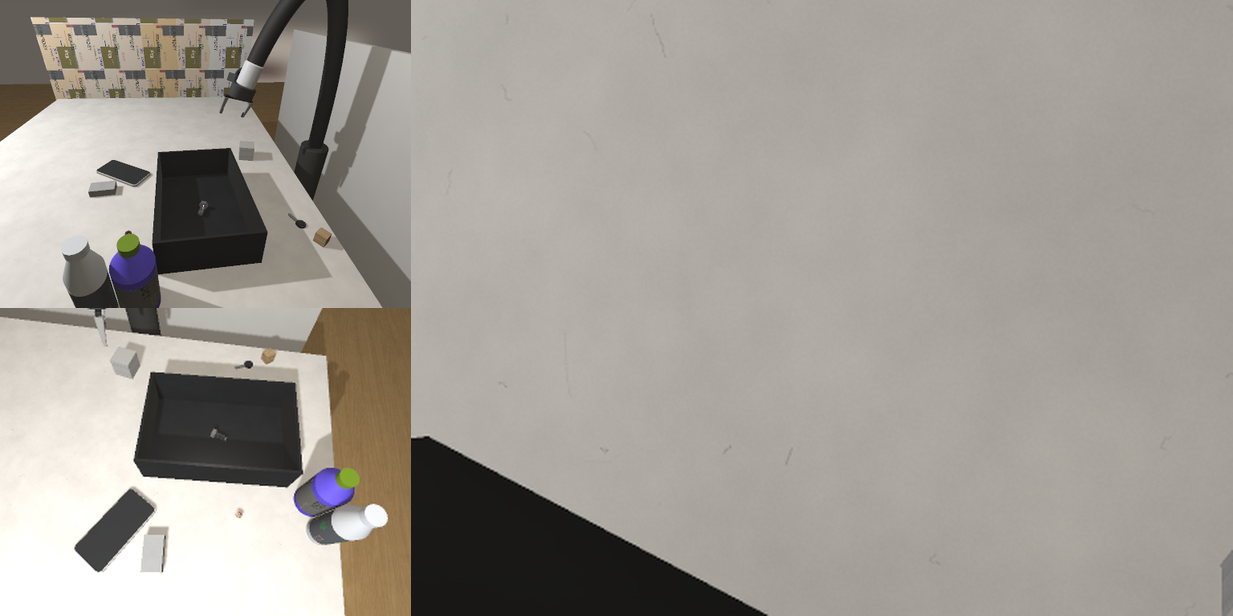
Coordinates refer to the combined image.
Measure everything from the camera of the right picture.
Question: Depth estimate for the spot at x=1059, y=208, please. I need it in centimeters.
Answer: ~23 centimeters

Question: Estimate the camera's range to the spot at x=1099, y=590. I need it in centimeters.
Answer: ~22 centimeters

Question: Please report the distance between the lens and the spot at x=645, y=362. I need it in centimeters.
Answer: ~28 centimeters

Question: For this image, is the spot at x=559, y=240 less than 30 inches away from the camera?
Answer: yep

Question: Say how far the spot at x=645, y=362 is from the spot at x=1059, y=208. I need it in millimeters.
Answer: ~134 millimeters

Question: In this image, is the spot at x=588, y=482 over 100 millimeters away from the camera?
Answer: yep

